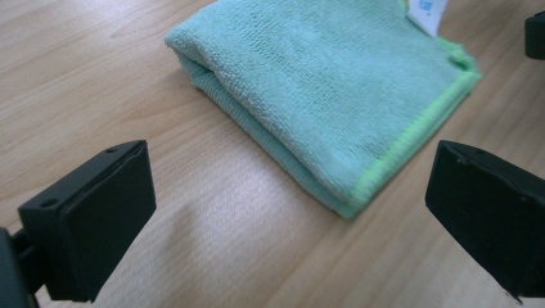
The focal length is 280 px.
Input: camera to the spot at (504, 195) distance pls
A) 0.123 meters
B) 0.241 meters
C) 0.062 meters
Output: C
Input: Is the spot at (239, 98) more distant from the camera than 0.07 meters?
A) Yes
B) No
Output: A
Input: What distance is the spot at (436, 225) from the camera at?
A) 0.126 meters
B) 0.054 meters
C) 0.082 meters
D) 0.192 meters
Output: A
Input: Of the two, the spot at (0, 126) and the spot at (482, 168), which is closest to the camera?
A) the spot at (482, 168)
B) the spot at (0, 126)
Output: A
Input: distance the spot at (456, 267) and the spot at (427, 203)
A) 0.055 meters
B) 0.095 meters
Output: A
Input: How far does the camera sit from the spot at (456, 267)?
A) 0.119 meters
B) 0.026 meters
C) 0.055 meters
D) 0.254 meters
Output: A
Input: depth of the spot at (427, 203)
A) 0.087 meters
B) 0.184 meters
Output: A
